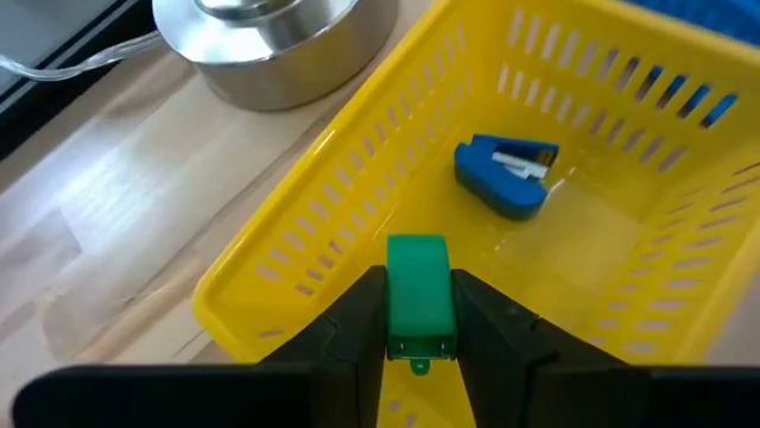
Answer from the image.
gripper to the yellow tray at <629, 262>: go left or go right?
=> right
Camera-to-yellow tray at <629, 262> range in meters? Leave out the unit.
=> 0.142
